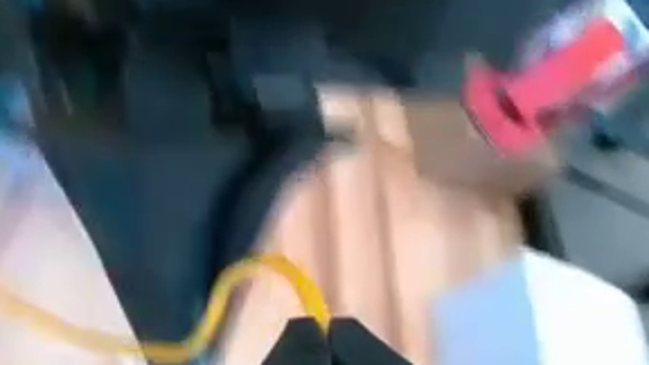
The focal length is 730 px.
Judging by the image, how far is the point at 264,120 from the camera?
6.74 inches

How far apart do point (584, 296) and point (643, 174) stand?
239.1cm

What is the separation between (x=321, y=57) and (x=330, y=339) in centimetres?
9.6

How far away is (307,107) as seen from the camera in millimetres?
182

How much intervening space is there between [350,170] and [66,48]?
363mm

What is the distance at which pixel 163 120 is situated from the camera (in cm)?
14.8

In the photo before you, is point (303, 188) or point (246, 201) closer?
point (246, 201)

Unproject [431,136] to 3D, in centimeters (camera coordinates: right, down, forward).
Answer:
(7.6, -3.3, 54.5)

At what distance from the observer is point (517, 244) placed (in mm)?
581

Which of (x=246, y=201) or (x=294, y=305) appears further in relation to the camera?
(x=294, y=305)

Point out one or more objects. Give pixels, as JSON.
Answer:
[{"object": "yellow band", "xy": [278, 264]}]

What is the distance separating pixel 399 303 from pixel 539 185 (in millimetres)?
180

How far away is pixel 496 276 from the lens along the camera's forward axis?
0.447 m

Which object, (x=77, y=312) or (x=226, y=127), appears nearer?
(x=226, y=127)

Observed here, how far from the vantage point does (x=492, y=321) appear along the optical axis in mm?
438

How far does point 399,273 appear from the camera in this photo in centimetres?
48.2

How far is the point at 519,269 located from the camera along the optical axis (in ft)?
1.422

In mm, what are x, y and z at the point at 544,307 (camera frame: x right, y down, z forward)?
(122, 71, 419)
